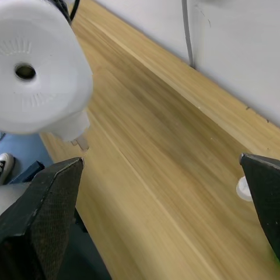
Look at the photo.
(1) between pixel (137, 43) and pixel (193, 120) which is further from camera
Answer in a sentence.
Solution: That would be pixel (137, 43).
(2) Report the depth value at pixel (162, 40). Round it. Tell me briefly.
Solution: 45cm or so.
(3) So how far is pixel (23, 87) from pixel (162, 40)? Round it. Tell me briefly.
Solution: Estimated: 40cm.
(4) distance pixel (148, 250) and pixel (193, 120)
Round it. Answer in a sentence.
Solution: It's about 19cm.
